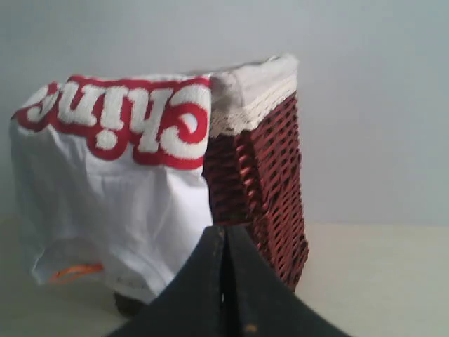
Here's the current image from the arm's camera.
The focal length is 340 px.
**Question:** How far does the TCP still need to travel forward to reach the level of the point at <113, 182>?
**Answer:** Something like 19.7 cm.

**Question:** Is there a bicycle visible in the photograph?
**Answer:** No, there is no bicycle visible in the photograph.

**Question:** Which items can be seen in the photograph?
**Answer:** The photograph shows a woven basket with a pale lining, a white cloth with red and white lettering, a pale surface, a plain wall and a dark gripper.

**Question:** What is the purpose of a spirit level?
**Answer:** A spirit level is used to check whether a surface is perfectly horizontal or vertical.

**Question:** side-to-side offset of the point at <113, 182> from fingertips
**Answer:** It's 10.1 cm left.

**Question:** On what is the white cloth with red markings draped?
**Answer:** The cloth is draped over the side of a dark reddish-brown woven basket.

